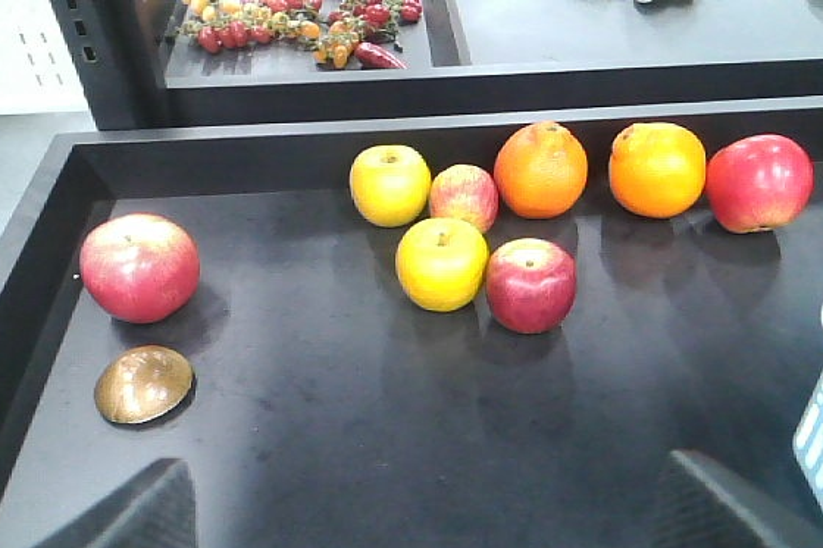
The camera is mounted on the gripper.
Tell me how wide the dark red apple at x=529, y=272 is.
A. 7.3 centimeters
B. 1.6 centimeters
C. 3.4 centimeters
A.
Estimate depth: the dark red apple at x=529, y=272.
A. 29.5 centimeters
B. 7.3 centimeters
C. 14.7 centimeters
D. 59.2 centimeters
D.
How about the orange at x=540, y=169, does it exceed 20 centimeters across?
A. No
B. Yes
A.
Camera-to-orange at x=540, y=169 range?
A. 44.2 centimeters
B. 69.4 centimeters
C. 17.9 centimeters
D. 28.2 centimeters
B.
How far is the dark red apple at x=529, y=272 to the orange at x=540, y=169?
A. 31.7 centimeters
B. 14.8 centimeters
B.
